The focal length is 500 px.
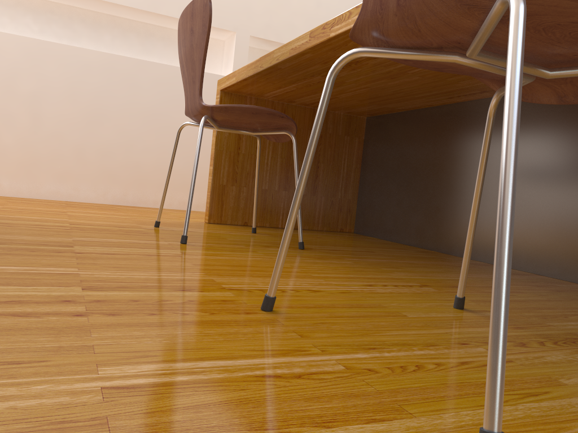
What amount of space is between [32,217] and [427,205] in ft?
4.64

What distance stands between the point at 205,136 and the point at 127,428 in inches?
103

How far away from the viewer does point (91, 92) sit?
102 inches

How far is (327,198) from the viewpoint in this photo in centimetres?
233

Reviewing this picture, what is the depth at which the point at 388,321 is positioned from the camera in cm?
73

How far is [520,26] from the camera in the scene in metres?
0.39

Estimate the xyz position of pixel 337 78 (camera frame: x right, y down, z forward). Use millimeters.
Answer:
(159, -456, 1654)

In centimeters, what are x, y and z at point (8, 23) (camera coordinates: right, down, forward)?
(-146, -101, 261)

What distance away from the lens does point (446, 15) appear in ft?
1.68

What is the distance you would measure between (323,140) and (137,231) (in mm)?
1053

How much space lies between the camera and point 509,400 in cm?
47

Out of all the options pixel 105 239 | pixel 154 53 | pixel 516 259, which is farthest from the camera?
pixel 154 53

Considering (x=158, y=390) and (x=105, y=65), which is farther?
(x=105, y=65)

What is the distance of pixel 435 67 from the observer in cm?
68

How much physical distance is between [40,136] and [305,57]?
169cm

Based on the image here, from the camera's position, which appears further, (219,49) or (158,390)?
(219,49)

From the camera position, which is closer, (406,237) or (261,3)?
(406,237)

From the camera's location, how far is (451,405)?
0.44 metres

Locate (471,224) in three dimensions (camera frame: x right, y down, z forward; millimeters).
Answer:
(301, 13, 829)

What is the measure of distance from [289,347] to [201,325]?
119 mm

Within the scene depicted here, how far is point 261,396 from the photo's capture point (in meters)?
0.42

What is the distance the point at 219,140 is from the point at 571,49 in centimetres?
166

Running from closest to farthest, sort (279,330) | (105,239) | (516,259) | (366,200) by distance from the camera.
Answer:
(279,330) → (105,239) → (516,259) → (366,200)
